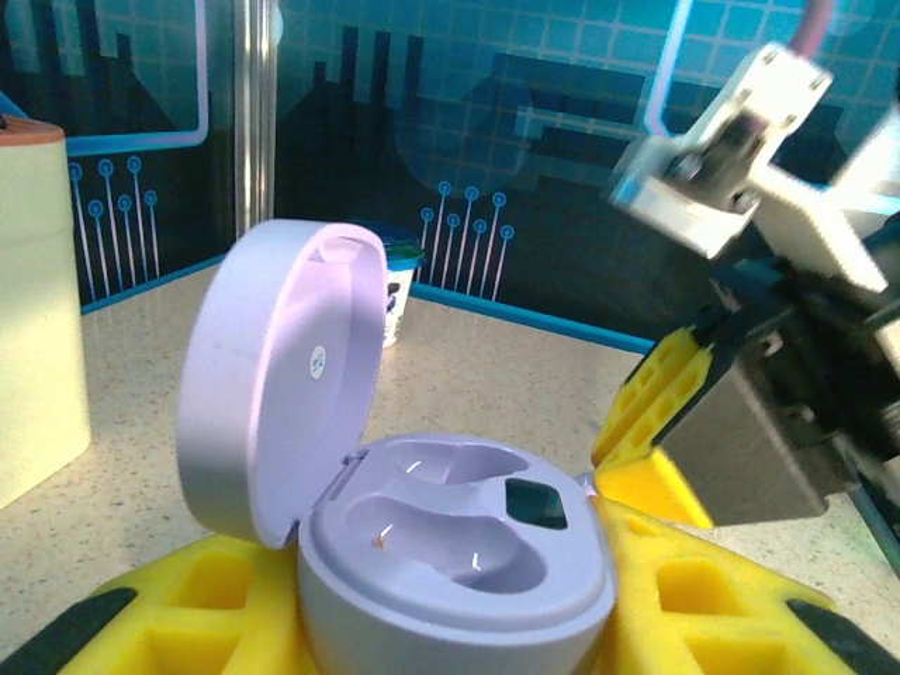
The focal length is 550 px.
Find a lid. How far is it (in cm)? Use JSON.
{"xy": [283, 362], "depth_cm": 7.2}
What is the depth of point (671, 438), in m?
0.170
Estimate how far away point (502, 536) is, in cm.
6.7
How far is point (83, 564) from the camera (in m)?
0.284
